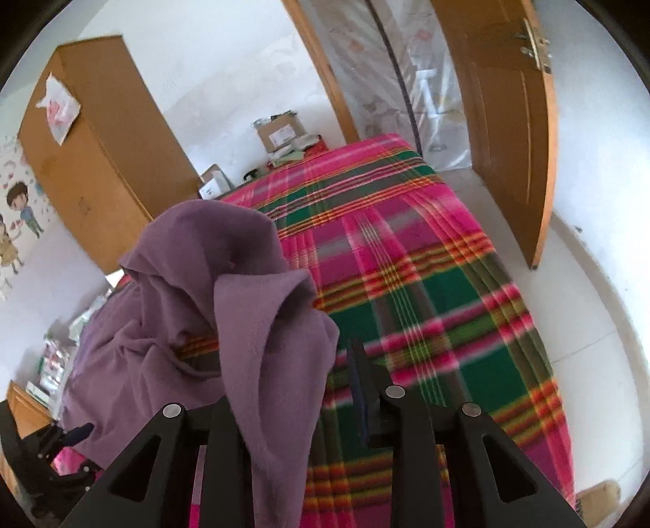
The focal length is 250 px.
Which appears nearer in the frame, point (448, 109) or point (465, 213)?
point (465, 213)

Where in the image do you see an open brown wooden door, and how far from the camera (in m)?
[508,122], 0.688 m

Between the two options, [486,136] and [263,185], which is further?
[486,136]

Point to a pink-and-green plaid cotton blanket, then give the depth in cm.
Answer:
[427, 284], 18.2 cm

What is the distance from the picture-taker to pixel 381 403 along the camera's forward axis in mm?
75

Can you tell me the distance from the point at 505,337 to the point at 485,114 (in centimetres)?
140.3

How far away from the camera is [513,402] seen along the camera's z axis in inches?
3.93

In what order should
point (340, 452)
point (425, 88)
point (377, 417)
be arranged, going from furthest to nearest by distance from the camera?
point (425, 88)
point (340, 452)
point (377, 417)

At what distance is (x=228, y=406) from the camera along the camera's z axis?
0.232 ft

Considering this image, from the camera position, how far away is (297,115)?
115.4cm

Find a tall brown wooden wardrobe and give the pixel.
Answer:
(106, 154)

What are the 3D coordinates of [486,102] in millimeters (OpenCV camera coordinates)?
(820, -892, 829)

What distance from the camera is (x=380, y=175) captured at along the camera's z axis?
0.34 meters

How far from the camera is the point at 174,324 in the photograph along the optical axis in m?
0.20

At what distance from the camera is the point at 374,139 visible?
0.48 m

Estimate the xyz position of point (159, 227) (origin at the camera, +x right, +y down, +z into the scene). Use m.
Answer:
(-0.134, -0.042, 0.168)

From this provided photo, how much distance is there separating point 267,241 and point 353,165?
0.876 feet

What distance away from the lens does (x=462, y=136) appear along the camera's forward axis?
4.503ft

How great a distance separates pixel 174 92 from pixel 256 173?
0.79 m

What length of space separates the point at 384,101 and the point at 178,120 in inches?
51.26
